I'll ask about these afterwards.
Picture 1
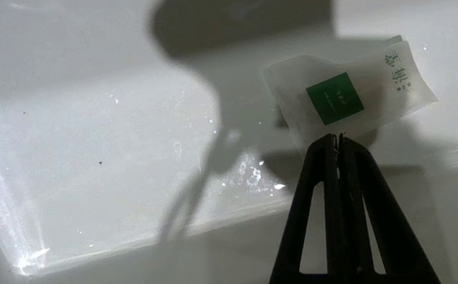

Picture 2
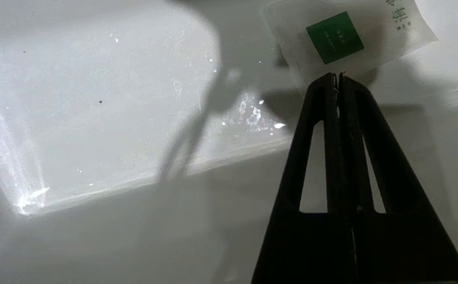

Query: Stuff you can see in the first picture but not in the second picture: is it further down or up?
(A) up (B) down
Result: A
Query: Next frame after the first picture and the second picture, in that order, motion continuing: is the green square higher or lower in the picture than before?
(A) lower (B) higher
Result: B
